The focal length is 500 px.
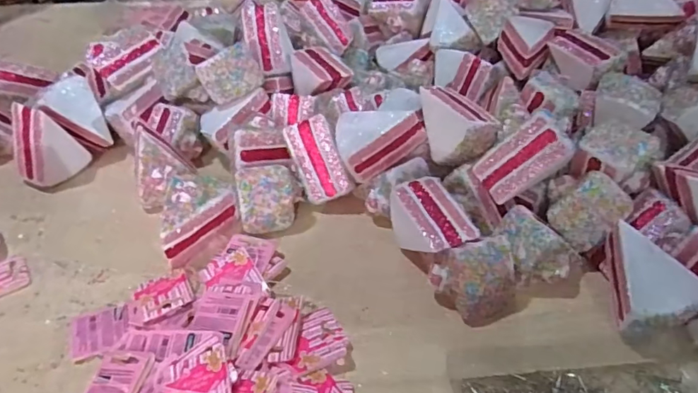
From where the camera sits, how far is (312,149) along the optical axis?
0.546 meters

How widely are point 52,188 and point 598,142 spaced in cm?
60.7

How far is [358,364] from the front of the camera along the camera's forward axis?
40.7cm

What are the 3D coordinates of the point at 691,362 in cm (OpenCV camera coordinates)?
(28.4, 13.7, 39.8)

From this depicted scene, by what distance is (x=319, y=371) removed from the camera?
15.49 inches

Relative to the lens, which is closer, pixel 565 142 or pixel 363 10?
pixel 565 142

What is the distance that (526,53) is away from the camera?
64.0 centimetres

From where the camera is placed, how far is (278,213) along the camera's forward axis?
1.720 feet

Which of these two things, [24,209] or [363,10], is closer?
[24,209]

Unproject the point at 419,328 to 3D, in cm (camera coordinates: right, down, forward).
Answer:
(6.3, 11.6, 43.7)

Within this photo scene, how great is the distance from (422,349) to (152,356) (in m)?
0.214

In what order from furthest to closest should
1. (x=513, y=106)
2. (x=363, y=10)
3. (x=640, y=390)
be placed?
(x=363, y=10)
(x=513, y=106)
(x=640, y=390)

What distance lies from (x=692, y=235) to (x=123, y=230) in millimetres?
545

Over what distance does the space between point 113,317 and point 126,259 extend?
0.083 m

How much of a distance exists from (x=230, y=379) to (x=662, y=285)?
34.1cm

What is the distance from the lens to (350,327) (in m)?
0.437

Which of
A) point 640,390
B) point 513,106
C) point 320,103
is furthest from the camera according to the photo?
point 320,103

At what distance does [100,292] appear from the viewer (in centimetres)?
47.9

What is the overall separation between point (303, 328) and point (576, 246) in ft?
0.896

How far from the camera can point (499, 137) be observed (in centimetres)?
50.6

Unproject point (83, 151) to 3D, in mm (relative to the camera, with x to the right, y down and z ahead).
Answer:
(-324, -55, 630)

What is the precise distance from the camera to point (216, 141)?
23.76 inches

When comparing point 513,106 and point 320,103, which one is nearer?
point 513,106
